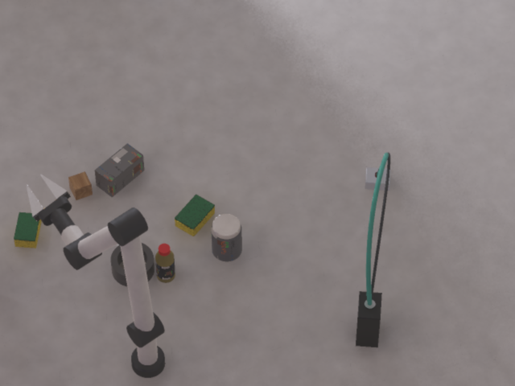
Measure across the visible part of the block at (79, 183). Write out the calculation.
Real size ≈ 6.1 cm
Endpoints: (76, 175), (84, 197)
Size in the image = √((84 − 76)² + (197 − 175)²) = 23 px
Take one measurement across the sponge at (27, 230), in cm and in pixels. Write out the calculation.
Real size ≈ 6.1 cm
Endpoints: (15, 228), (38, 232)
Size in the image = √((38 − 15)² + (232 − 228)²) = 23 px
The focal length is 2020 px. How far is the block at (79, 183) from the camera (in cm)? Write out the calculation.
Depth = focal length × real size ÷ size in the image = 2020 × 6.1 ÷ 23 = 535.7 cm
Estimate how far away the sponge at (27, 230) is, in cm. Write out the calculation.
Depth = focal length × real size ÷ size in the image = 2020 × 6.1 ÷ 23 = 535.7 cm
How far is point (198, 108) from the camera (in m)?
5.458
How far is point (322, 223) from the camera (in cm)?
522.7
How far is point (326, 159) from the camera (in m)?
5.352
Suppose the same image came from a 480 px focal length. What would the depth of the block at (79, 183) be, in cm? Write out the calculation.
Depth = focal length × real size ÷ size in the image = 480 × 6.1 ÷ 23 = 127.3 cm
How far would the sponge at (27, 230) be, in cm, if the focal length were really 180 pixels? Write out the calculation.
Depth = focal length × real size ÷ size in the image = 180 × 6.1 ÷ 23 = 47.7 cm
